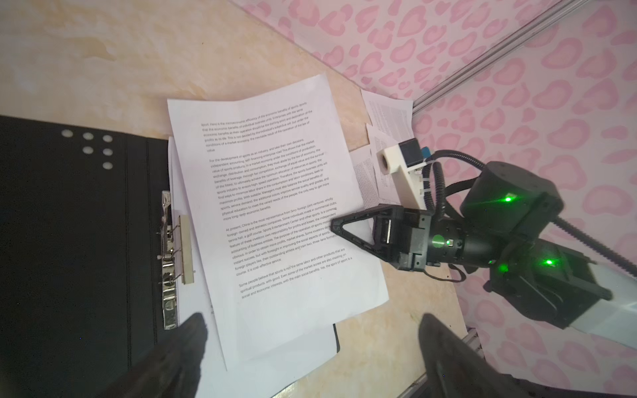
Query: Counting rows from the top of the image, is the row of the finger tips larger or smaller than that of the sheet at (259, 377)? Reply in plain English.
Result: The row number is smaller for the finger tips.
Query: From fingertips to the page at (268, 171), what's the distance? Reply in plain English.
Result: 226 mm, roughly.
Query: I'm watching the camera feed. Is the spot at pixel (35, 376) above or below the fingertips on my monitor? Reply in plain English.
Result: In the image, the spot at pixel (35, 376) is below the fingertips.
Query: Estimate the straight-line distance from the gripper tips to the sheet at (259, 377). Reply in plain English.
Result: About 233 mm.
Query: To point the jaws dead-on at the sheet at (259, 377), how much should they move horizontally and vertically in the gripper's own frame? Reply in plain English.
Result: Go 58 mm left and 208 mm down.
